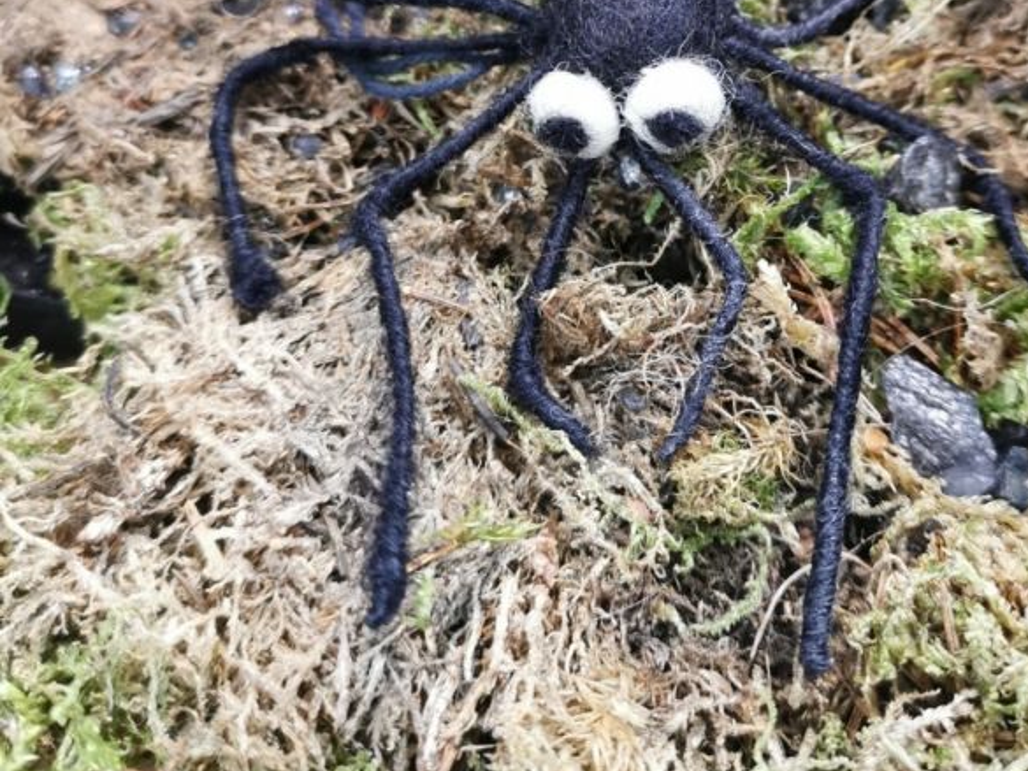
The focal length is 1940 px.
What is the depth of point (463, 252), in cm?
30.8
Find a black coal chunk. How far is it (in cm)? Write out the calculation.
Location: (939, 427)
Opposite edges: (890, 359), (986, 492)
Size in pixels = √((986 − 890)² + (492 − 359)²) = 164 px
Physical size ≈ 2.4 cm
Depth = focal length × physical size ÷ size in pixels = 1940 × 2.4 ÷ 164 = 28.4 cm
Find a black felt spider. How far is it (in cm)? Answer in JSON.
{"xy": [629, 104], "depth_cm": 29.5}
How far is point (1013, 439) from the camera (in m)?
0.294
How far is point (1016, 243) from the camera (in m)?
0.300
